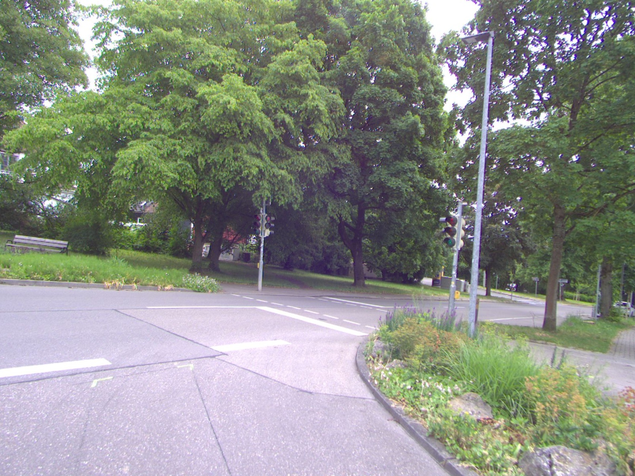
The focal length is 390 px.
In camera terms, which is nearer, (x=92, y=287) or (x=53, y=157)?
(x=92, y=287)

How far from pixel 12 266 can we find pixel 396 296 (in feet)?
62.2

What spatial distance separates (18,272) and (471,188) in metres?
13.3

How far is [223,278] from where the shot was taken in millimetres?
19827

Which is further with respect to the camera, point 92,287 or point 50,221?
point 50,221

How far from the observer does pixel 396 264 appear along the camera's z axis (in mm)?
30645

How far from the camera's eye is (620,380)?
705 centimetres

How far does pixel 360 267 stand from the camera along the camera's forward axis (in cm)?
2638

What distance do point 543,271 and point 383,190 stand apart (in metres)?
47.6

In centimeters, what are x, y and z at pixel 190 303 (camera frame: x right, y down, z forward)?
(-313, 157, 950)

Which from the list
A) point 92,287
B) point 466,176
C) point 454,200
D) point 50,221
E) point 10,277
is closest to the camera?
point 10,277

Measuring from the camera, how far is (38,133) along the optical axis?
12078mm

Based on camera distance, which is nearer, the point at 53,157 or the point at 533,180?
the point at 533,180

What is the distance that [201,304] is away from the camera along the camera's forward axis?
31.2 feet

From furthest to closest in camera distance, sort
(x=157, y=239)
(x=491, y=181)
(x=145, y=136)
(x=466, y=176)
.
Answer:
1. (x=157, y=239)
2. (x=145, y=136)
3. (x=466, y=176)
4. (x=491, y=181)

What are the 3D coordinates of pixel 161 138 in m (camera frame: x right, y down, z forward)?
(-5.54, -3.39, 13.76)

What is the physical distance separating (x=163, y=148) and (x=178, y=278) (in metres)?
4.50

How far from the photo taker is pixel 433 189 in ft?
83.8

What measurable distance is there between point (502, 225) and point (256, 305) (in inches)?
1315

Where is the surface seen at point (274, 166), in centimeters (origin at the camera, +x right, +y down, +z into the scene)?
(-172, -270, 1543)

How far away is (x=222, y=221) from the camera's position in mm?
20510

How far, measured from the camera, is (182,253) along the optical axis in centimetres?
3493

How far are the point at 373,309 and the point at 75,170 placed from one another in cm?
1155
